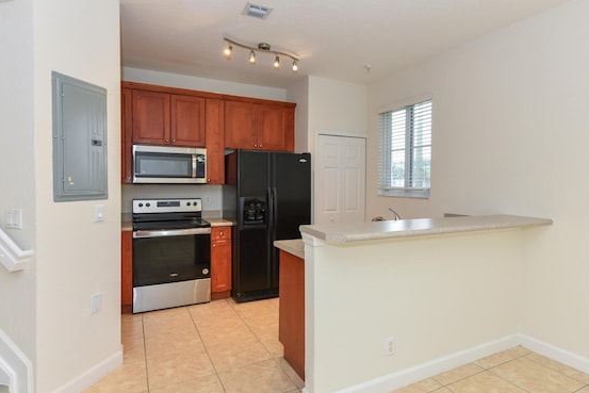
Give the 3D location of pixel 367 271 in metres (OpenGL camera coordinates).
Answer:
(0.46, -0.46, -2.10)

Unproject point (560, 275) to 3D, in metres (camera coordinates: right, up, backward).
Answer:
(2.04, -0.60, -2.53)

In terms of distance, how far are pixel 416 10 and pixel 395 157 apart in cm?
191

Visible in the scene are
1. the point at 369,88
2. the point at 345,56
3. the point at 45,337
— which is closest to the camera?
the point at 45,337

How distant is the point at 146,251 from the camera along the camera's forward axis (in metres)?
3.63

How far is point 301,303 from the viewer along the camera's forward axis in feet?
7.60

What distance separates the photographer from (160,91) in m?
3.88

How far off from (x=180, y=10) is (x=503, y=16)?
257 centimetres

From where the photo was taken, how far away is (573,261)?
2446 millimetres

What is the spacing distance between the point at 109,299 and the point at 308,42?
277cm

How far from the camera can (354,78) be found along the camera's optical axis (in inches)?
173

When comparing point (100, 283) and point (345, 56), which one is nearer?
point (100, 283)

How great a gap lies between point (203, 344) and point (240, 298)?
39.8 inches

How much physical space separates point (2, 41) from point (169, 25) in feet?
4.31

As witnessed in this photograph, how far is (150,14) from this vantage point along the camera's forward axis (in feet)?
9.29

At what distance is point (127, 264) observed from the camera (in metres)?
3.60

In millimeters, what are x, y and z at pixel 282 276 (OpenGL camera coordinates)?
(-84, -604, -2616)

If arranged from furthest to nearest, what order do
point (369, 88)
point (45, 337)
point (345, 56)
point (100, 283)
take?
point (369, 88), point (345, 56), point (100, 283), point (45, 337)

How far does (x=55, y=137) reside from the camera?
2.10m

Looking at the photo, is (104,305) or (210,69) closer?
(104,305)

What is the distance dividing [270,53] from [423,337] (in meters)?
3.02

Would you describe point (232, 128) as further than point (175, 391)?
Yes

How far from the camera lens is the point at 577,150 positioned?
93.7 inches
